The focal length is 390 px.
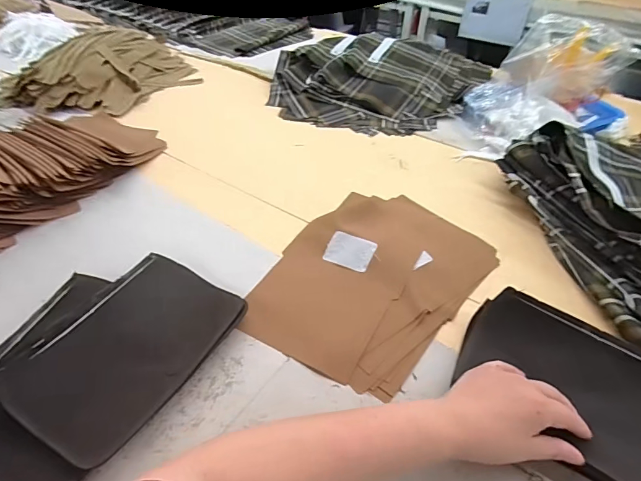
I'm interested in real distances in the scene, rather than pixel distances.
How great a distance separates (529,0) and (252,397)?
199.2 cm

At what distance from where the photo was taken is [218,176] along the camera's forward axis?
726 mm

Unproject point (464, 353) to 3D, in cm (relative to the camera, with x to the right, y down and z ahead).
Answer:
(16.5, 13.0, 45.4)

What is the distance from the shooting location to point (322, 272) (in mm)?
539

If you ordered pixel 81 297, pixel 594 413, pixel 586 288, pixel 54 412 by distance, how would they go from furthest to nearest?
pixel 586 288
pixel 81 297
pixel 594 413
pixel 54 412

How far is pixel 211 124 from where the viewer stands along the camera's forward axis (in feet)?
2.808

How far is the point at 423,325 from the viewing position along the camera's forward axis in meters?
0.483

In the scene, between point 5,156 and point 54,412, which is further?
point 5,156

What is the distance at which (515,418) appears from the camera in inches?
13.08

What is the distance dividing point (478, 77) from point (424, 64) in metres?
0.170

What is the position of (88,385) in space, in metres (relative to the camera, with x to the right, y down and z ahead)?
(-0.228, 0.143, 0.389)

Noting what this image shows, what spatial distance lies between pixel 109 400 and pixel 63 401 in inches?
1.57

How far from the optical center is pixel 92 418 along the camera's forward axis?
0.372 m

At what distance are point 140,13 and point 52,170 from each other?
1092 millimetres

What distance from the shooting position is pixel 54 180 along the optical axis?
0.620 m

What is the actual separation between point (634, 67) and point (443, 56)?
118.8cm

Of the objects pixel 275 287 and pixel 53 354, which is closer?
pixel 53 354

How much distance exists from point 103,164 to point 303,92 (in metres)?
0.459

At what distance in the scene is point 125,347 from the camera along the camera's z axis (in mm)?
420

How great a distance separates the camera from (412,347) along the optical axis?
1.520ft

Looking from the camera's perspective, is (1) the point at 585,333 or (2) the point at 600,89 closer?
(1) the point at 585,333

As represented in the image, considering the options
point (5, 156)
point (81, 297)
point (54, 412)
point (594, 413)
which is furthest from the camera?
point (5, 156)

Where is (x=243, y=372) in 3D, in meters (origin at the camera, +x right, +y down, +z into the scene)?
(-0.086, 0.147, 0.439)
